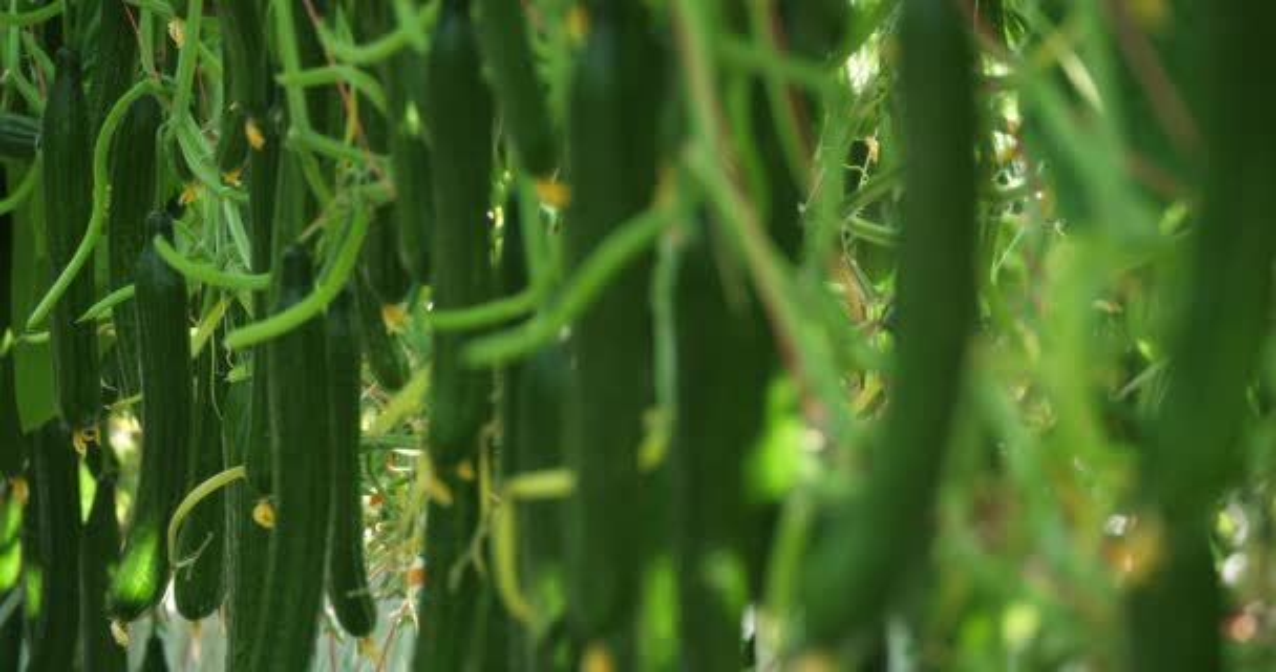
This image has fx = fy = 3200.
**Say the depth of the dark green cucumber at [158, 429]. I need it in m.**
2.335 meters

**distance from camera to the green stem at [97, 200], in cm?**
239.8 centimeters

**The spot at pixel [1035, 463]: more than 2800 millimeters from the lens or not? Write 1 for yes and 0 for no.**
0

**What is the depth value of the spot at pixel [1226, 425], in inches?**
58.1 inches

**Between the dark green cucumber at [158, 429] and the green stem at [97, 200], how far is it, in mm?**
189 millimeters

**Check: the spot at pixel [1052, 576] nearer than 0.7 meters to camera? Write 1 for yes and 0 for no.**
0

